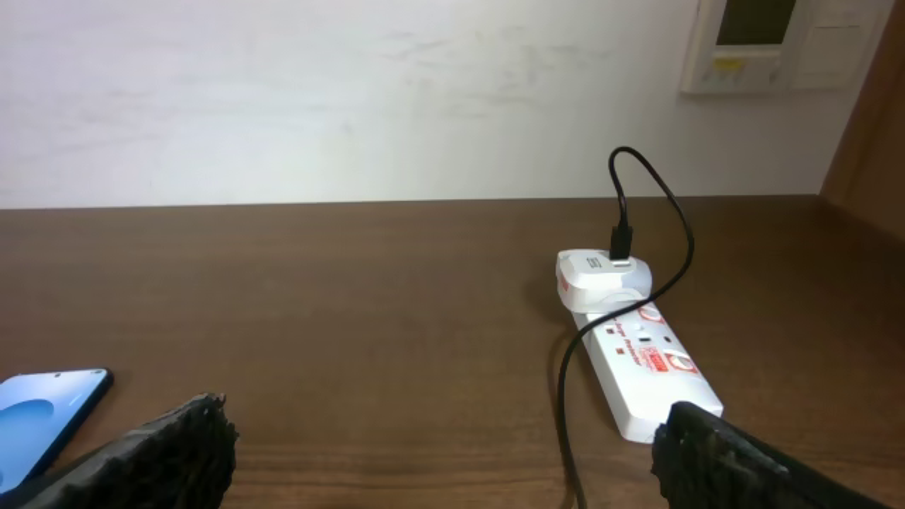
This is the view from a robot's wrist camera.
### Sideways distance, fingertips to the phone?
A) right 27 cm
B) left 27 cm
B

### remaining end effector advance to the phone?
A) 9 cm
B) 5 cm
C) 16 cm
C

